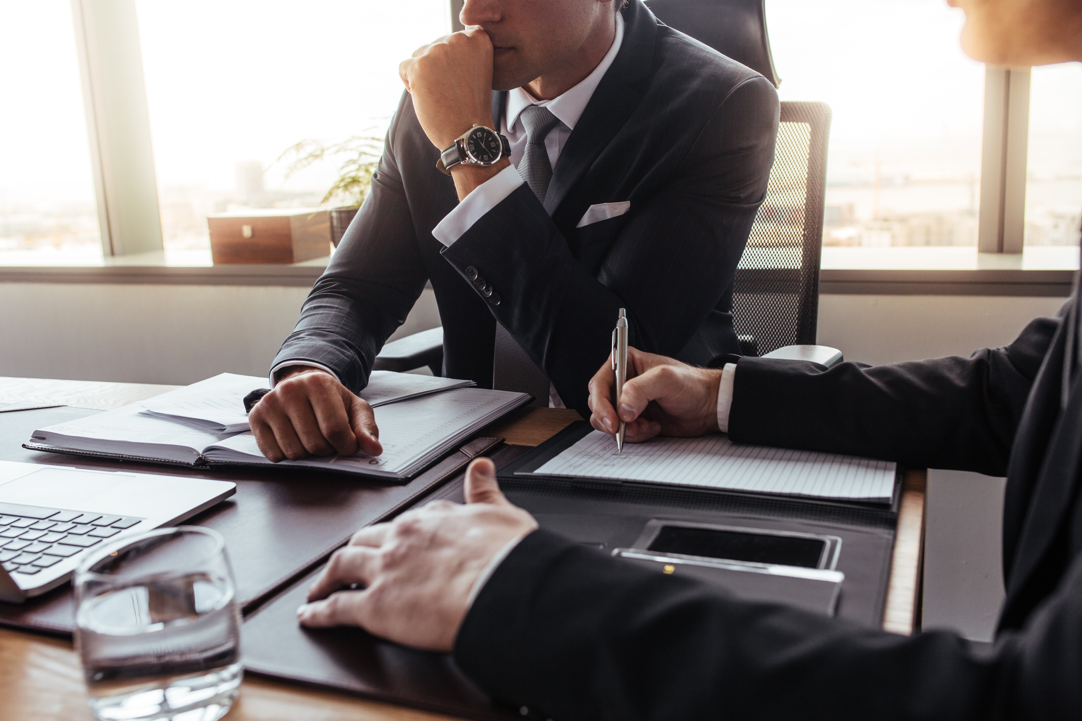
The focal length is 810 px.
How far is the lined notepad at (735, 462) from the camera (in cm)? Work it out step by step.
Edges: (561, 451), (895, 480)
Actual span: about 35.1 cm
Span in the image = sqrt((895 - 561)^2 + (480 - 451)^2) = 335 px
Distance from the camera = focal length * actual span / span in the image = 810 * 35.1 / 335 = 84.9 cm
